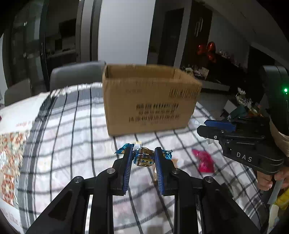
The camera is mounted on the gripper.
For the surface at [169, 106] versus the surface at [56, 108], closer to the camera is the surface at [169, 106].
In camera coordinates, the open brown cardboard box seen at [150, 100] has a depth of 23.1 cm.
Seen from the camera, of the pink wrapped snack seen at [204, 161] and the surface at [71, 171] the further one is the pink wrapped snack seen at [204, 161].
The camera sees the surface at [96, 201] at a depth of 4.7 cm.
